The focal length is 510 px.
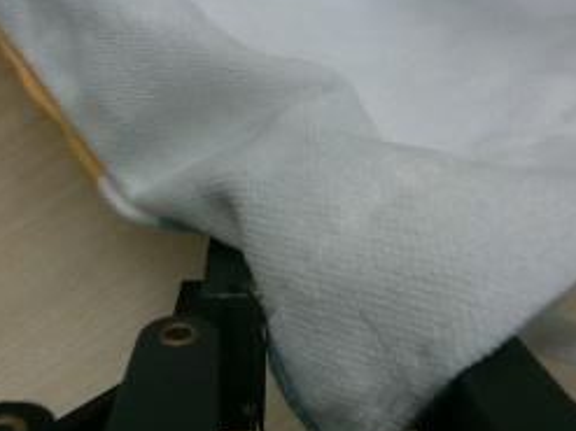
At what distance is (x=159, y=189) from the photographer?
0.329ft

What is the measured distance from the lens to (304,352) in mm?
78

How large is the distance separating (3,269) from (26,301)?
0.01 meters

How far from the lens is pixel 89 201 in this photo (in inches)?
6.98

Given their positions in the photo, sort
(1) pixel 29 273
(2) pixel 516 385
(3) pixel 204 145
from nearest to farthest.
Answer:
(2) pixel 516 385 < (3) pixel 204 145 < (1) pixel 29 273

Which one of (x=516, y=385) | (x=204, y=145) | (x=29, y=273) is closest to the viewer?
(x=516, y=385)

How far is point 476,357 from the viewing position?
7.0cm

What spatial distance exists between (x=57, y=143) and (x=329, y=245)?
14.6 centimetres

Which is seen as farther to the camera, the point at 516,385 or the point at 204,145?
the point at 204,145

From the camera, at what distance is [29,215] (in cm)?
17.4

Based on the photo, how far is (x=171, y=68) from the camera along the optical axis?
0.10m

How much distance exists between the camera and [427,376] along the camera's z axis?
7.1cm

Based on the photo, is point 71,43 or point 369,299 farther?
point 71,43

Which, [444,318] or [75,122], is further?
[75,122]

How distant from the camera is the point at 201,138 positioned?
0.10 meters

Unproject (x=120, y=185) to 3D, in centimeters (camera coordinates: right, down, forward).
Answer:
(-3.7, -0.7, 10.8)

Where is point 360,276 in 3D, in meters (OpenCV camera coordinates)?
(0.010, 0.009, 0.075)

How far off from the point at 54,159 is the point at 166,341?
0.451 feet

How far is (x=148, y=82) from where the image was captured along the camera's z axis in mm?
103

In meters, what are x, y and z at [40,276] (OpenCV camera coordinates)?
(-0.084, 0.021, 0.166)

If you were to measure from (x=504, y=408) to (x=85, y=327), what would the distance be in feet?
0.45

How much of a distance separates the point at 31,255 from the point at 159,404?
13.3 cm
